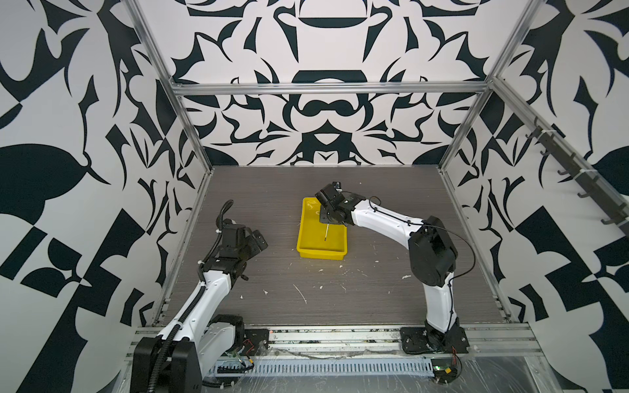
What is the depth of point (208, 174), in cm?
126.6
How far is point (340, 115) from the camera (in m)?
1.072
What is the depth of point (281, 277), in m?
0.892
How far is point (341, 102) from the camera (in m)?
1.024
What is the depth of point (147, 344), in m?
0.407
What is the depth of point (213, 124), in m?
1.087
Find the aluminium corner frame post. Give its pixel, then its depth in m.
(191, 131), 1.094 m
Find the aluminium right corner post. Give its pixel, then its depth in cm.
(478, 105), 99.6 cm
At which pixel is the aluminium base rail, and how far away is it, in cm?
(493, 340), 76.6 cm
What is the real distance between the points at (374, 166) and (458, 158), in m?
0.385
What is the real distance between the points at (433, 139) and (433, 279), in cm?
82.7
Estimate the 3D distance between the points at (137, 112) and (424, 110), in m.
1.062
